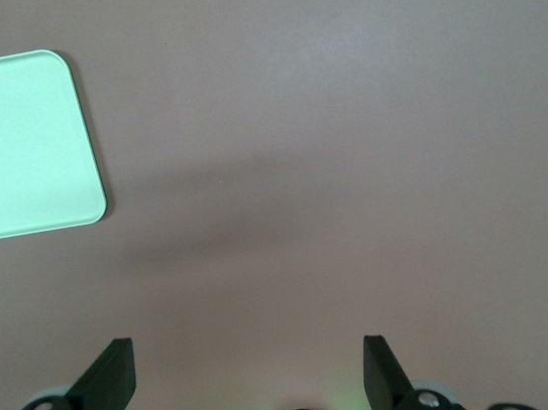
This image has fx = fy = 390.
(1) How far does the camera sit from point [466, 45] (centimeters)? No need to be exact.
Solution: 55 centimeters.
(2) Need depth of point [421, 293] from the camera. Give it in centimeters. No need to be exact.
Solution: 65 centimeters.
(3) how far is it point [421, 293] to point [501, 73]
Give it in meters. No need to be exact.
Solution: 0.36 meters.
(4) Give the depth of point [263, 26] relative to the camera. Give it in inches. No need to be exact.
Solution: 22 inches.
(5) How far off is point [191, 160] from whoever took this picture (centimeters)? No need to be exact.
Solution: 60 centimeters.
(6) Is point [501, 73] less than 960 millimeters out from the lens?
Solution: Yes.
